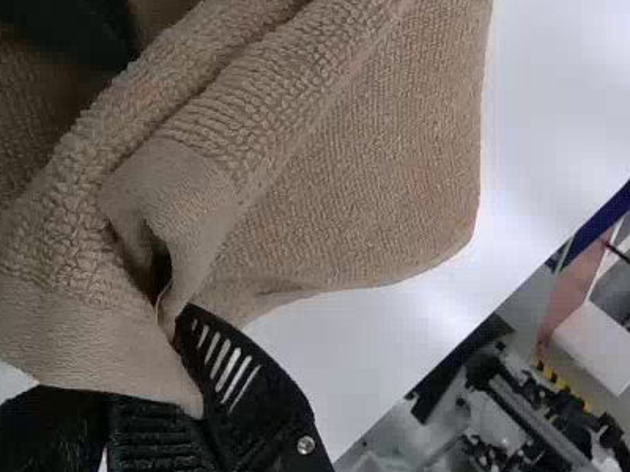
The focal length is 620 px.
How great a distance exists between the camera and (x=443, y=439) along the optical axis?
216.97 inches

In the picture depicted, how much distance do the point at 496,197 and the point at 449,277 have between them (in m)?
0.09

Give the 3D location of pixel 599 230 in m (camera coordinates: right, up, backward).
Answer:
(1.034, 0.018, -2.158)

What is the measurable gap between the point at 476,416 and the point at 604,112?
11.016ft

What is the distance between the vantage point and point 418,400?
3303 mm

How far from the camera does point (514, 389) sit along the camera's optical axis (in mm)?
3120

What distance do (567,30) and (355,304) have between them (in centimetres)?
23.5

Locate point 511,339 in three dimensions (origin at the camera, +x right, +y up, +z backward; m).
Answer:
(1.046, -0.551, -3.231)

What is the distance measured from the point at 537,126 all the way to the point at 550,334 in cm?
631.6

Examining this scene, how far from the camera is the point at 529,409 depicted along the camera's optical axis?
3042 millimetres

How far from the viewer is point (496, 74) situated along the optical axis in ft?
1.17

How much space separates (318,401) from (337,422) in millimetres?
83

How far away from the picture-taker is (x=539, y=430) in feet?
9.83

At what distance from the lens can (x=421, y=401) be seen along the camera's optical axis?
327.5cm

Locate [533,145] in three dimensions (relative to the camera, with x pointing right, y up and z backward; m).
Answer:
(0.169, 0.070, -0.462)

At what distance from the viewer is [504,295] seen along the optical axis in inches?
27.68

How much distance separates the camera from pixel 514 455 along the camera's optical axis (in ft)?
11.18
